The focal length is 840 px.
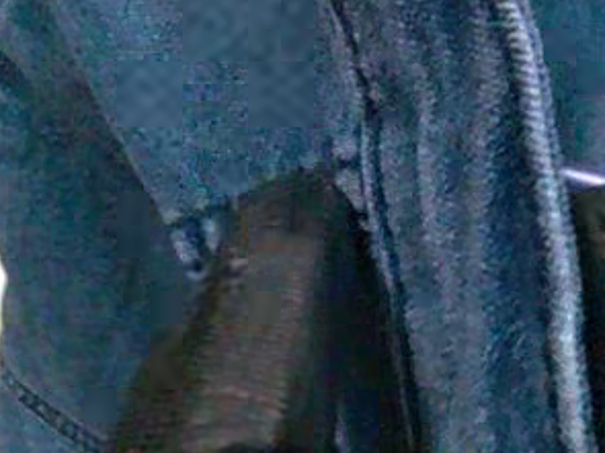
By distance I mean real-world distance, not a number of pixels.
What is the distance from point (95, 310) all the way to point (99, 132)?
31 millimetres

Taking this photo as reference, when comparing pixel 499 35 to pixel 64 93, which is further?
pixel 64 93

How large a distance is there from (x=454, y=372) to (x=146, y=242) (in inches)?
2.32

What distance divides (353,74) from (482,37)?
0.062ft

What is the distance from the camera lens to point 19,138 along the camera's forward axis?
0.431ft

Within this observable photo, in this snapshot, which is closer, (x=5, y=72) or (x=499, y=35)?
(x=499, y=35)

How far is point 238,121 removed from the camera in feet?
0.355

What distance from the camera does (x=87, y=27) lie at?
11.2 centimetres

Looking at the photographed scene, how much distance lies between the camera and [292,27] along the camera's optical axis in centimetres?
10.1

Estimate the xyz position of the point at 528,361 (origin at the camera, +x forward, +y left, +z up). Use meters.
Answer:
(0.077, -0.021, -0.012)

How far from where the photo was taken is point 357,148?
0.316 feet

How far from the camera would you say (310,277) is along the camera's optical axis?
75 millimetres

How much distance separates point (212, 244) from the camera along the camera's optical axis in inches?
4.52

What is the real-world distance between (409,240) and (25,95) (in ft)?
0.219

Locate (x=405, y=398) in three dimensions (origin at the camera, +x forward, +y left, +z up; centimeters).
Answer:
(9.8, -1.2, -2.0)

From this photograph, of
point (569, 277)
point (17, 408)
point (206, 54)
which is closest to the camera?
point (569, 277)

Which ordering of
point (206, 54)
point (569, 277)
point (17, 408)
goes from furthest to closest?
point (17, 408)
point (206, 54)
point (569, 277)

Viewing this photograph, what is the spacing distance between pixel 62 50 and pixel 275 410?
2.98 inches

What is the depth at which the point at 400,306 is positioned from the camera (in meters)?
0.095

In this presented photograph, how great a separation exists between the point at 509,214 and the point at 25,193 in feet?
0.276

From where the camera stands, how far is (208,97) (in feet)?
0.357

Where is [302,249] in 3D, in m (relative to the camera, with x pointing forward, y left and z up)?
(0.080, 0.000, -0.002)

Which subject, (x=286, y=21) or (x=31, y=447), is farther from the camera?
(x=31, y=447)
